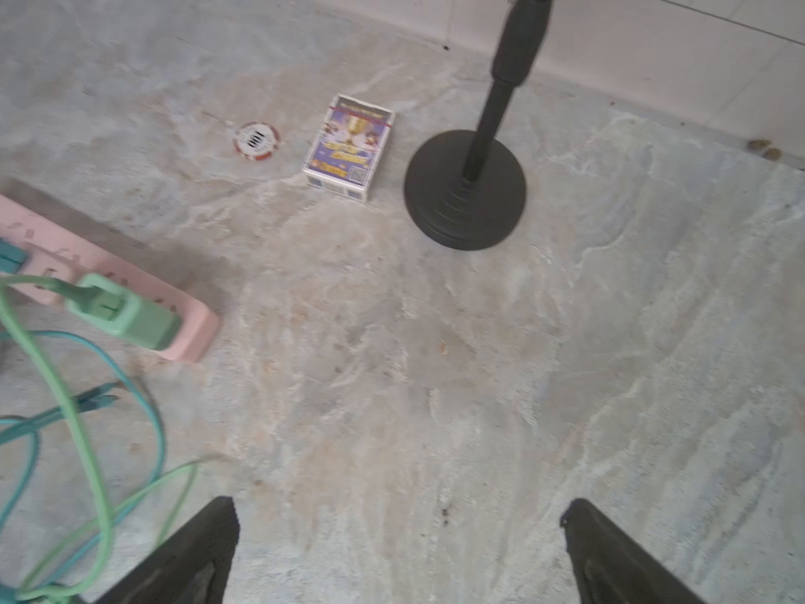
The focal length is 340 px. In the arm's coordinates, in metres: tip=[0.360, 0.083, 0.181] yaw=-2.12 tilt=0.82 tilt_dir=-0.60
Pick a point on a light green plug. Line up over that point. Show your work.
Light green plug: at (126, 315)
Where the gripper would land: (385, 478)
Error right in the image: about -0.159 m
Error up in the image: about 0.087 m
Image right, in the arm's axes = (cos(yaw), sin(yaw)) = (cos(-2.12), sin(-2.12)) = (-0.522, -0.853)
Image up, in the arm's axes = (-sin(yaw), cos(yaw)) = (0.853, -0.522)
Move = error right * image right + error up * image up = -0.159 * (-0.522, -0.853) + 0.087 * (0.853, -0.522) = (0.157, 0.090) m
Target = tip + move = (0.360, 0.083) + (0.157, 0.090) = (0.517, 0.173) m
Distance to move = sqrt(0.157^2 + 0.090^2) = 0.181 m
Already lined up (within 0.02 m)? 0.181 >= 0.02, so no
